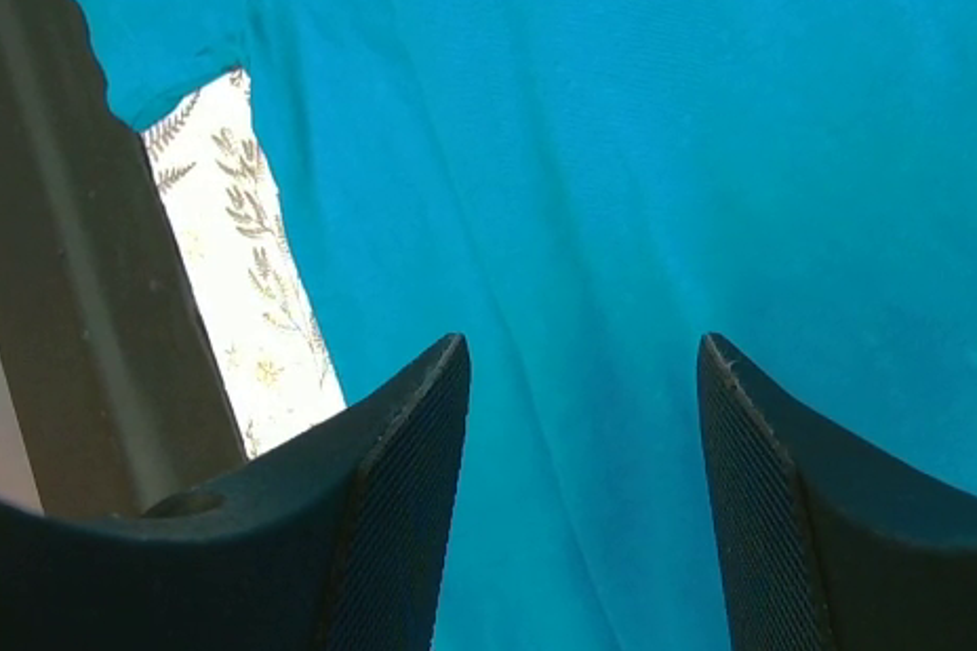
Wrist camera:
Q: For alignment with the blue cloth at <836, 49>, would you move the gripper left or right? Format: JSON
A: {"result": "right"}
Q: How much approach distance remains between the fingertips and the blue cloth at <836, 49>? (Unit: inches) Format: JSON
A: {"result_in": 3.7}
